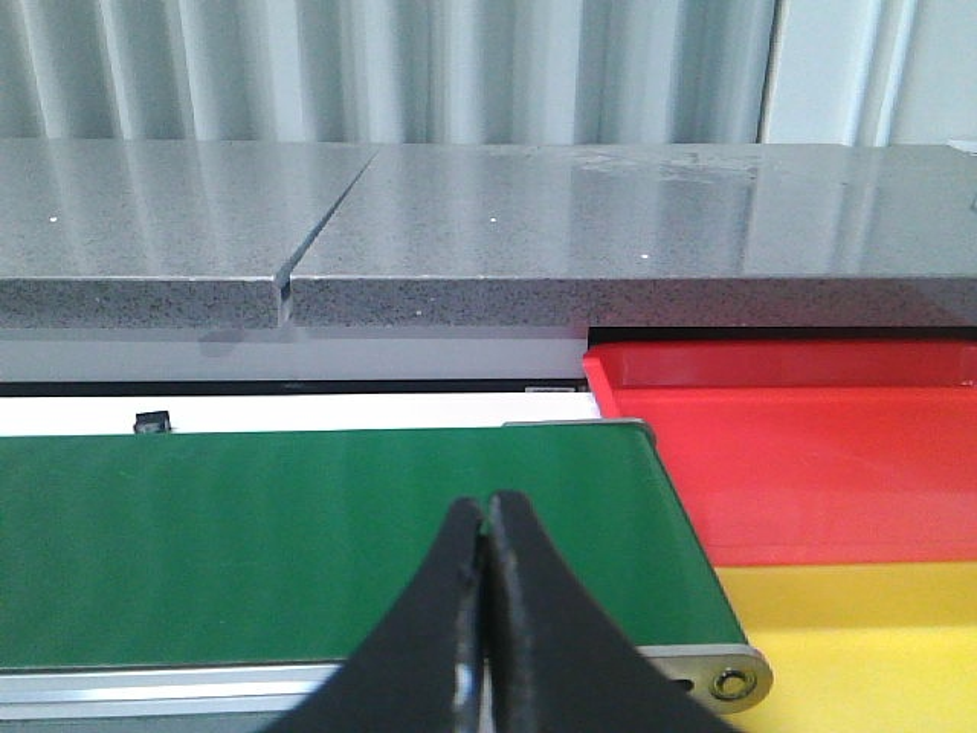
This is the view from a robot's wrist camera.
Locate the red tray with one point. Return JSON.
Answer:
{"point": [793, 445]}
Estimate the left/right move needed to align the gripper with the yellow tray at column 870, row 626. Measure in meters. Return JSON. Count right as positive.
Answer:
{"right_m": 0.173}
